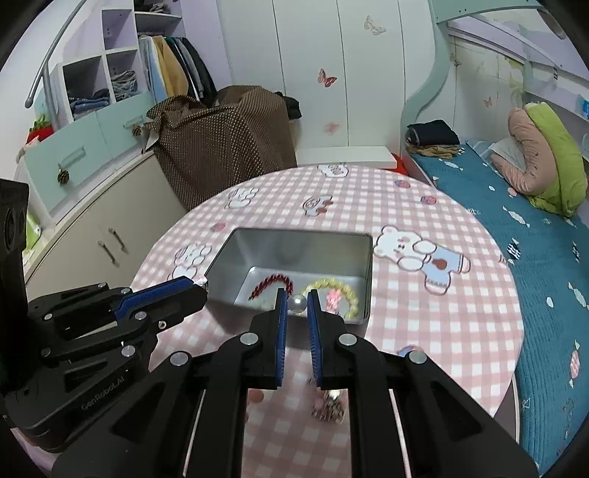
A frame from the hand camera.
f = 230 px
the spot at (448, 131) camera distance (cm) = 102.6
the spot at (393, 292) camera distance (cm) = 22.7
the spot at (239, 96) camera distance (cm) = 104.5
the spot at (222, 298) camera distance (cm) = 21.9
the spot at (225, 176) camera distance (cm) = 88.6
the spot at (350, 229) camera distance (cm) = 31.5
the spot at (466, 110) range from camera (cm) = 105.2
